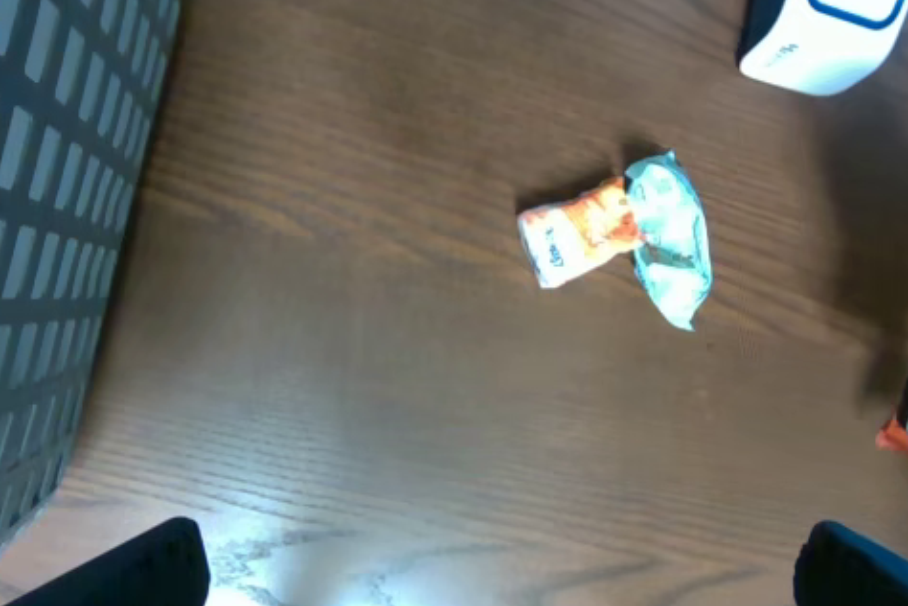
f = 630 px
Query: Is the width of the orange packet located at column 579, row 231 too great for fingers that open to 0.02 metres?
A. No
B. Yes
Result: B. Yes
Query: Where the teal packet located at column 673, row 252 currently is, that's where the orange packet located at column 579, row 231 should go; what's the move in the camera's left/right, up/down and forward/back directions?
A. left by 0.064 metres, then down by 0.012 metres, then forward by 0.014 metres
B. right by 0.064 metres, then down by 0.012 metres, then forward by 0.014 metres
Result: B. right by 0.064 metres, then down by 0.012 metres, then forward by 0.014 metres
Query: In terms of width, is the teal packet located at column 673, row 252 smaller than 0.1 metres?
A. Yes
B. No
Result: A. Yes
